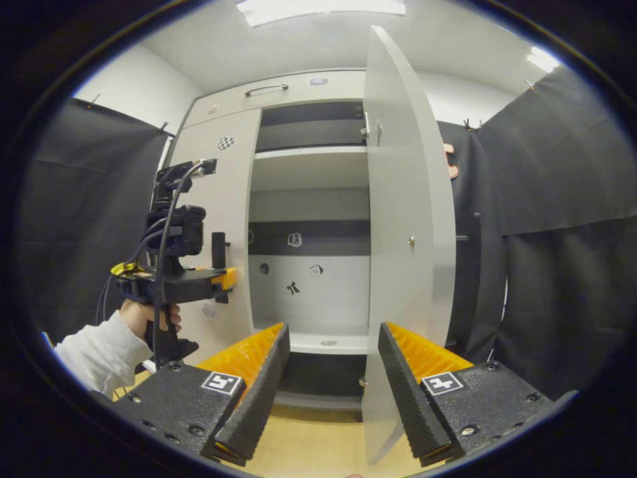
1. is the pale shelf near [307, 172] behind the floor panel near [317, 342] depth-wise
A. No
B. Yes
B.
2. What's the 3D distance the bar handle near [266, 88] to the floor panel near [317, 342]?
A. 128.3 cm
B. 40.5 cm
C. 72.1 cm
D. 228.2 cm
C.
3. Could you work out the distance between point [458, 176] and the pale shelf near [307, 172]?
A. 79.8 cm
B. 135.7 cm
A.
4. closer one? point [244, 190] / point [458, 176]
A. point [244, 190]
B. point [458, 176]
A.
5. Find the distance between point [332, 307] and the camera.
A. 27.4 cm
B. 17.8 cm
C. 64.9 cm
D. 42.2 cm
C.
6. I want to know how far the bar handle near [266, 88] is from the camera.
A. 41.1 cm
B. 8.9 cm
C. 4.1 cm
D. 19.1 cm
A.
